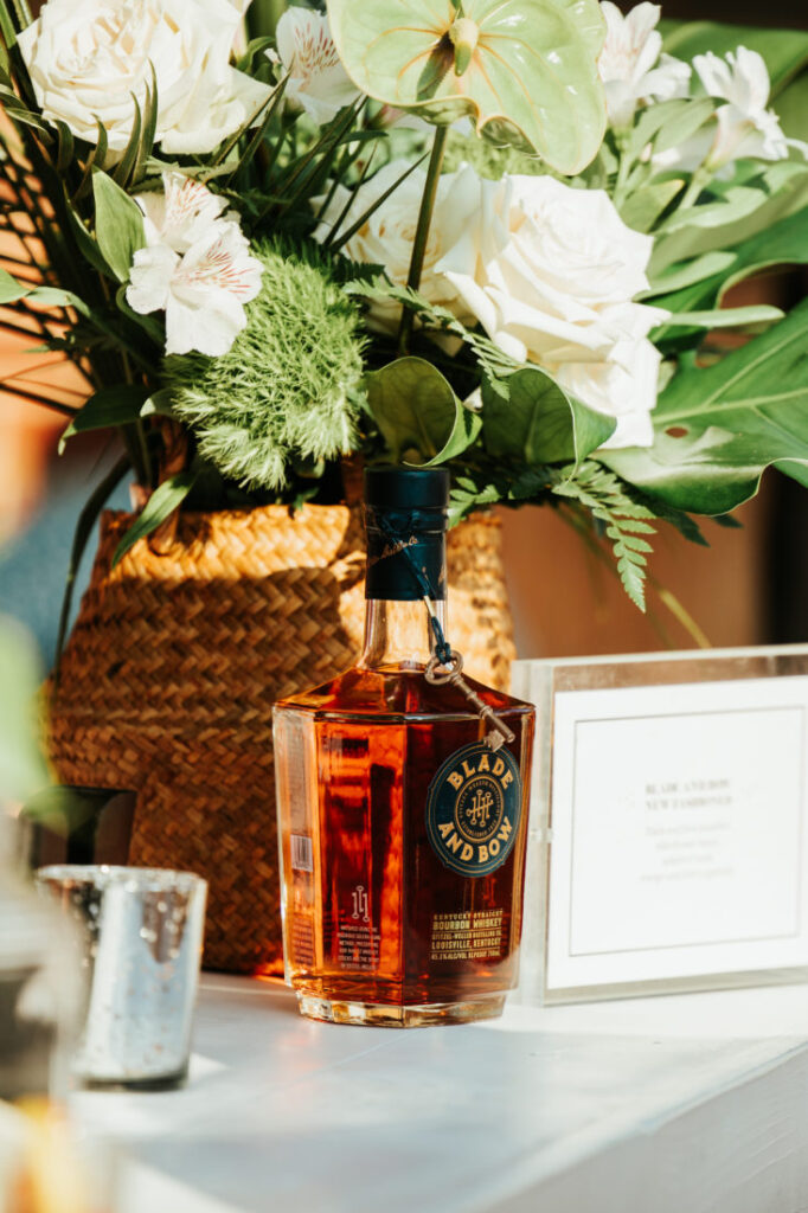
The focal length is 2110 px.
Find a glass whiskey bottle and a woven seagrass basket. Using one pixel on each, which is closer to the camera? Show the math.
Glass whiskey bottle: pixel (401, 803), depth ≈ 91.5 cm
Woven seagrass basket: pixel (224, 680), depth ≈ 101.1 cm
Compare the depths: 91.5 < 101.1
Answer: glass whiskey bottle
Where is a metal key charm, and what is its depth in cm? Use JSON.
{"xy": [469, 694], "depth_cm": 93.5}
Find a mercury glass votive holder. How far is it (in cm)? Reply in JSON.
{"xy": [134, 968], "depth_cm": 79.3}
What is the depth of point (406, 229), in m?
1.000
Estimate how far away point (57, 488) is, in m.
1.241
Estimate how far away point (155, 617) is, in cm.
102.5
